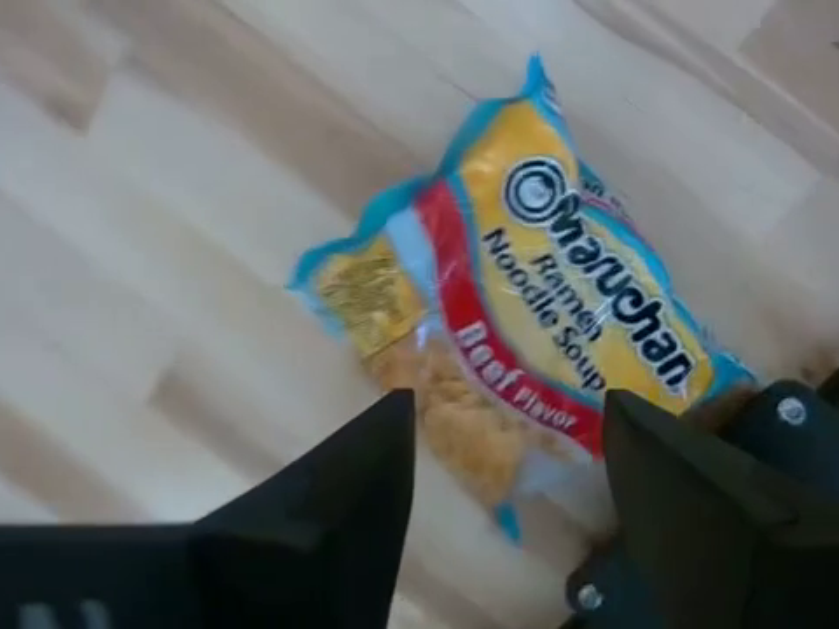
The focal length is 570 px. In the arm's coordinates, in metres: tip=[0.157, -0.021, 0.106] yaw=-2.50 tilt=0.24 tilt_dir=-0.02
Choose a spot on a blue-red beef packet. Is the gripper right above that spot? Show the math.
Blue-red beef packet: at (540, 332)
Going straight down, the gripper lands at: (536, 322)
Gap right in the picture ≈ 0.002 m
Gap up in the picture ≈ -0.003 m
Picture right, in the arm's axes = (cos(yaw), sin(yaw)) = (cos(-2.50), sin(-2.50)) = (-0.801, -0.598)
Picture up, in the arm's axes = (-sin(yaw), cos(yaw)) = (0.598, -0.801)
Move = gap right × picture right + gap up × picture up = 0.002 × (-0.801, -0.598) + (-0.003) × (0.598, -0.801) = (-0.003, 0.001) m
Goal = tip + move = (0.157, -0.021) + (-0.003, 0.001) = (0.154, -0.020) m
Distance to move = √((-0.003)² + 0.001²) = 0.003 m
Lined up (within 0.02 m)? 0.003 < 0.02, so yes
